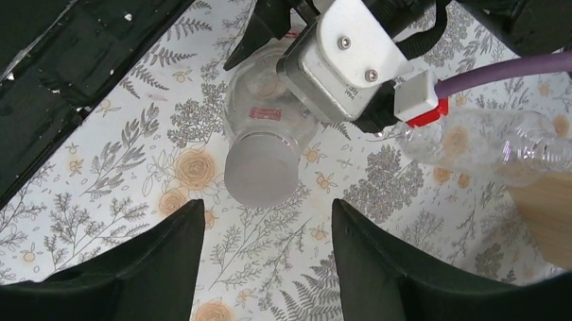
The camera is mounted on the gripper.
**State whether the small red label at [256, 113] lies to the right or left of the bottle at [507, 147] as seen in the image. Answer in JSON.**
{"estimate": "left"}

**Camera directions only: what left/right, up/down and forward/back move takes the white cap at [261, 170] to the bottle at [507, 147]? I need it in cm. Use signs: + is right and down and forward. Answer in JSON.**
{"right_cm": 20.6, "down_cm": -1.5, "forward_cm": 15.7}

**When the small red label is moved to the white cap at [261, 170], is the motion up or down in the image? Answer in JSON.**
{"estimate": "down"}

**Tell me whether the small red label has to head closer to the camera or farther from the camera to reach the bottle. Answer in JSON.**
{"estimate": "farther"}

